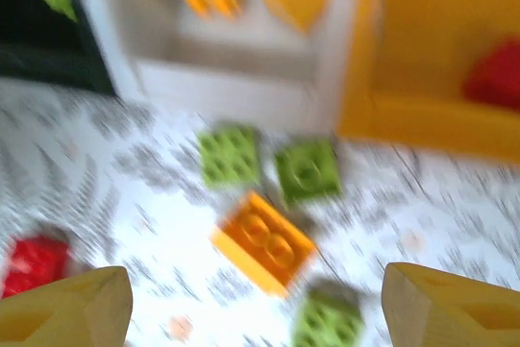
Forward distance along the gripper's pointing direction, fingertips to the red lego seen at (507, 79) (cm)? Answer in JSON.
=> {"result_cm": 9.6}
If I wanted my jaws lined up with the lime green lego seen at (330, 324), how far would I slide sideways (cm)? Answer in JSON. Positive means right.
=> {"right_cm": 3.9}
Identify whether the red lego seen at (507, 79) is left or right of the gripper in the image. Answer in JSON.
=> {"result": "right"}
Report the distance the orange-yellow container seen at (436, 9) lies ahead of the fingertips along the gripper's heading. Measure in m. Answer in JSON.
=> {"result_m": 0.150}
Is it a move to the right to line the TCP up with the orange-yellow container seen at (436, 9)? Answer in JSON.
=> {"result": true}
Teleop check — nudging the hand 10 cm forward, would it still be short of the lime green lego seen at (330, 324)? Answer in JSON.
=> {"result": false}
